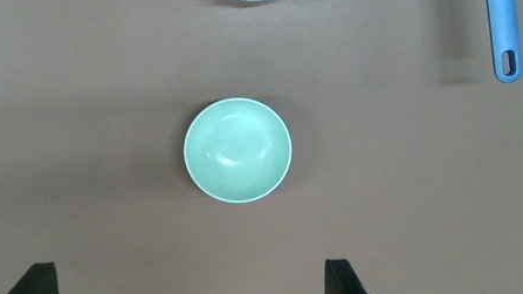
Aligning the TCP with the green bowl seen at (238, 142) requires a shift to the right.
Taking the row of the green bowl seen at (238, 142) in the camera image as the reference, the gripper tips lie below it.
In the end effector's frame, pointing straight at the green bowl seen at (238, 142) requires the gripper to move down.
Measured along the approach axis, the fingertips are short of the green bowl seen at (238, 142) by 44 cm.
